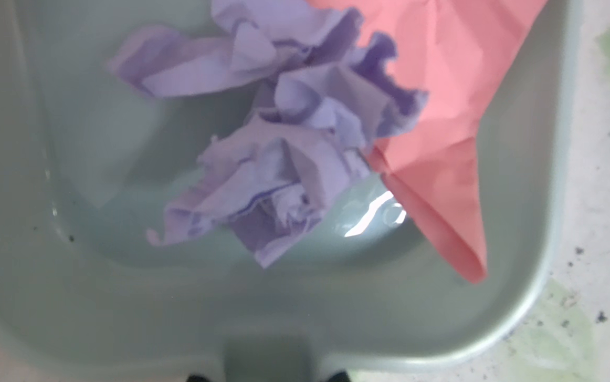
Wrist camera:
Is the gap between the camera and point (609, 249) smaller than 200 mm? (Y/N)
Y
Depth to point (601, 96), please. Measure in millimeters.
104 mm or so.
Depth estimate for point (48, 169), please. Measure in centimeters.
About 8.0 cm from the camera.
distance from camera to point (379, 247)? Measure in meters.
Looks like 0.101 m.
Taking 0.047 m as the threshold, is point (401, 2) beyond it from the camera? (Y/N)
Y
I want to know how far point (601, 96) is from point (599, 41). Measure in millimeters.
My estimate is 14 mm.
